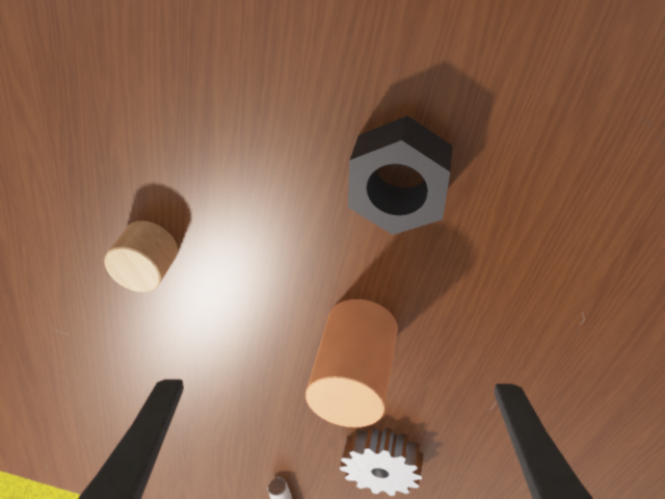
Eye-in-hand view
- range the gear at pixel (382, 461) to the cylinder at pixel (353, 364): 12.3 centimeters
- the cylinder at pixel (353, 364) depth: 27.0 centimeters
- point (575, 177) to the nut at pixel (388, 198) straight line: 7.5 centimeters
- which farther the gear at pixel (382, 461) vs the nut at pixel (388, 198): the gear
- point (443, 294) depth value: 29.0 centimeters
- d(point (124, 8), point (467, 315)): 20.5 centimeters
- point (175, 237) ↔ point (588, 287) distance: 20.1 centimeters
- depth order point (467, 315) vs point (659, 238) - farther: point (467, 315)
